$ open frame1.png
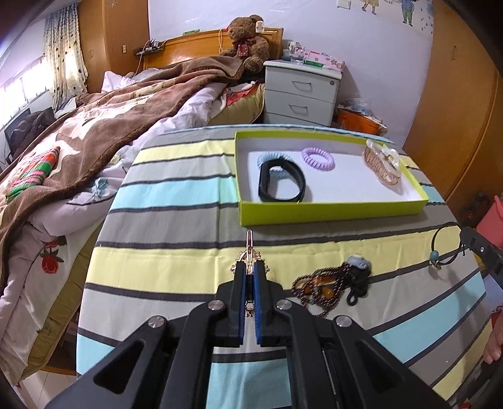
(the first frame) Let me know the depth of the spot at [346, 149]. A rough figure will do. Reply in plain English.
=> About 29 centimeters from the camera.
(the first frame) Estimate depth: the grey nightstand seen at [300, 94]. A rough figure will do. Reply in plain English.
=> Its depth is about 83 centimeters.
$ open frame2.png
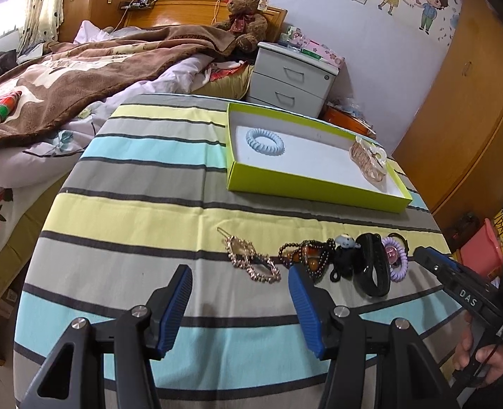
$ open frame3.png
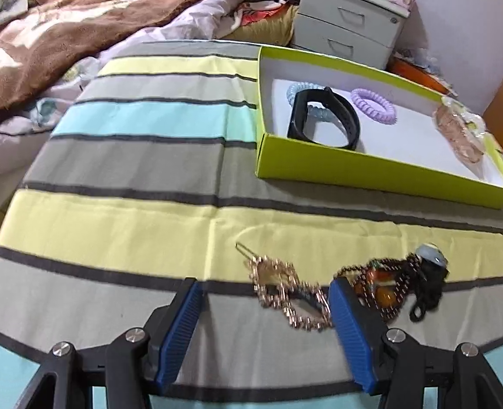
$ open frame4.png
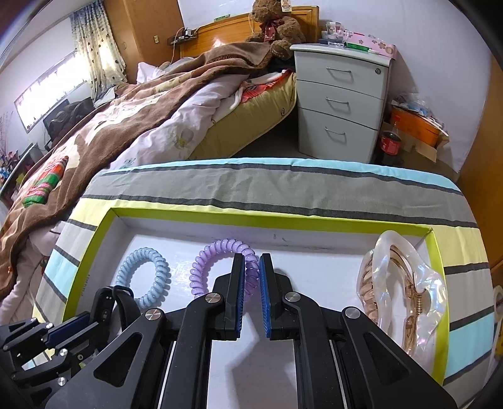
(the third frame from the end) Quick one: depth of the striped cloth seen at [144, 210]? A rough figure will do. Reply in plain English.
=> 17 centimeters.
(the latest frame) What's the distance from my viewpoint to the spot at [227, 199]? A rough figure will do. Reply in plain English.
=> Roughly 18 centimeters.
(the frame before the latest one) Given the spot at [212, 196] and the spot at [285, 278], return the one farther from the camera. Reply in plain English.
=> The spot at [212, 196], I'd say.
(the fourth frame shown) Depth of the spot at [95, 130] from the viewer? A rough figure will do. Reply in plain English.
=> Close to 60 centimeters.
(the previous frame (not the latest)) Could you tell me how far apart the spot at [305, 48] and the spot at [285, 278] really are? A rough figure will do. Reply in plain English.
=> Best guess: 105 centimeters.
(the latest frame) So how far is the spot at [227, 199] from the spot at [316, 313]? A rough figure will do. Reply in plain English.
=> Close to 13 centimeters.
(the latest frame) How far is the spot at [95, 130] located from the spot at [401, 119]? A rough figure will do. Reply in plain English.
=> 142 centimeters or so.
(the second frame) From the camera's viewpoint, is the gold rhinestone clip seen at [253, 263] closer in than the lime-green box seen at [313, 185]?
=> Yes
